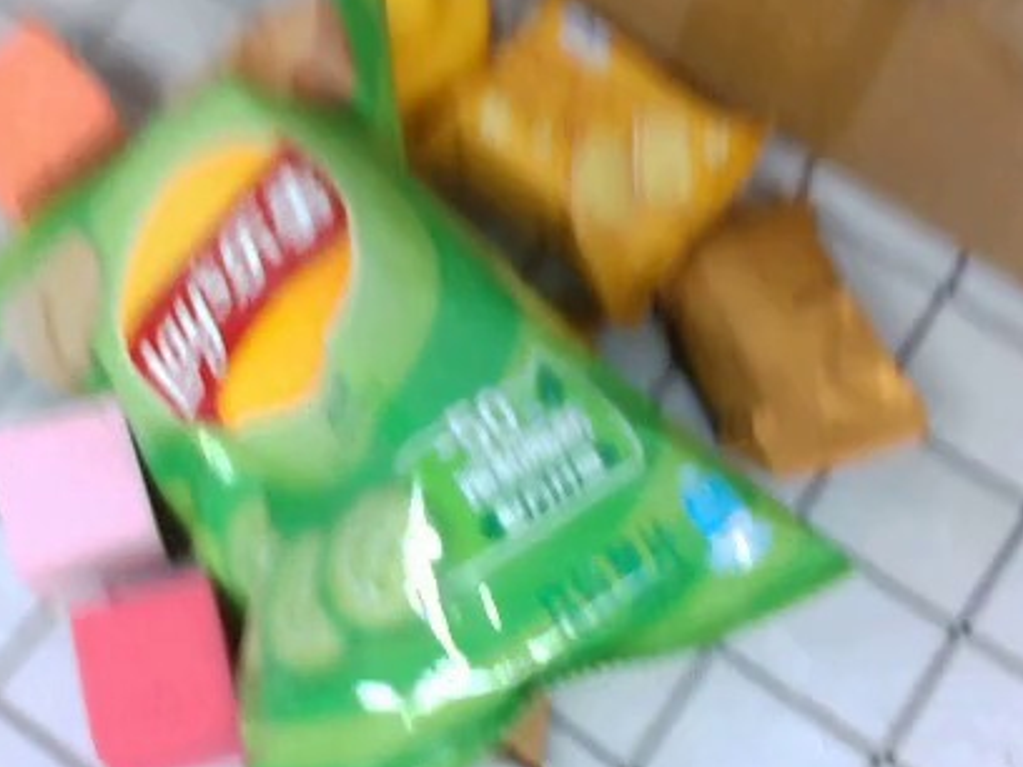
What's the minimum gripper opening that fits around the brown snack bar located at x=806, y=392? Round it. 2 inches
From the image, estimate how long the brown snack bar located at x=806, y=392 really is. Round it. 3 inches
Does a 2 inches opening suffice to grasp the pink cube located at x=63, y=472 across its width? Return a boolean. True
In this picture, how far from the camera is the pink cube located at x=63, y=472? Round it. 15 inches
